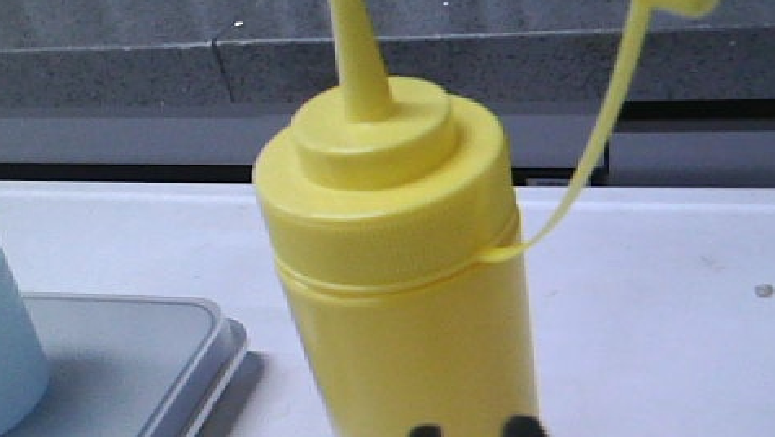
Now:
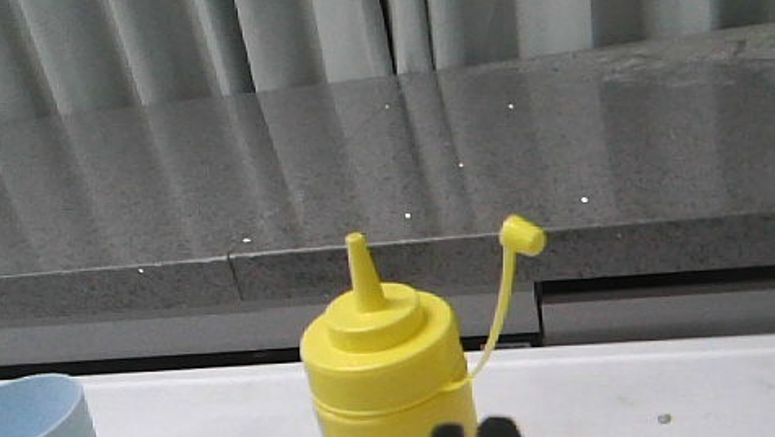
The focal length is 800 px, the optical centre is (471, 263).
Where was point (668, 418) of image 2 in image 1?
[769, 290]
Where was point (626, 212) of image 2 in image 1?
[743, 12]
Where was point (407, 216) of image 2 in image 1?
[446, 4]
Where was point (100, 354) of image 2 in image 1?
[72, 156]
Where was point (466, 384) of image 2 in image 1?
[518, 254]
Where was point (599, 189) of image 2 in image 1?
out of view
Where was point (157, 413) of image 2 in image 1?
[132, 232]
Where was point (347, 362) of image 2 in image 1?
[328, 205]
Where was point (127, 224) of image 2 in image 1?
out of view
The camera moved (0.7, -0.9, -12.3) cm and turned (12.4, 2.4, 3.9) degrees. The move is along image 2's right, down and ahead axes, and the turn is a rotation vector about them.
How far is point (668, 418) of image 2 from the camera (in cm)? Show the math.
In image 1: (769, 290)
Lens distortion: small
Corrected for the turn = (769, 290) rotated by (-12.4, -2.4, -3.9) degrees = (746, 446)
Parallax in x = 746 - 668 = 78 px
Pixels from centre = 746 - 471 = 275 px
Depth = (focal length * move right - pixels from centre * move ahead) / parallax = (800 * 0.7 - 275 * (-12.3)) / 78 = (560 - (-3382.5)) / 78 = 3942.5 / 78 = 50.5 cm
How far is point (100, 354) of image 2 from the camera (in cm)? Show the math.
In image 1: (72, 156)
Lens distortion: small
Corrected for the turn = (72, 156) rotated by (-12.4, -2.4, -3.9) degrees = (29, 359)
Parallax in x = 29 - 100 = -71 px
Pixels from centre = 29 - 471 = -442 px
Depth = (focal length * move right - pixels from centre * move ahead) / parallax = (800 * 0.7 - (-442) * (-12.3)) / (-71) = (560 - 5436.6) / (-71) = -4876.6 / (-71) = 68.7 cm
